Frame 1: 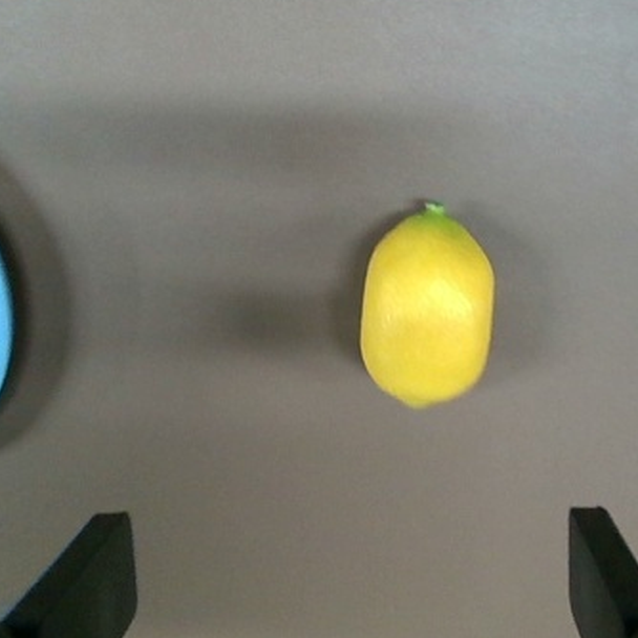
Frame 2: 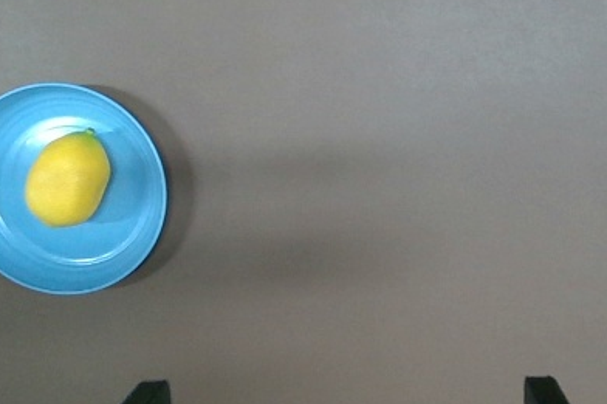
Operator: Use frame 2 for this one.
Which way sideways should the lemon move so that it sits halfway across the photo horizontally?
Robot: right
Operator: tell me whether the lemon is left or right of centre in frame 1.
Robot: right
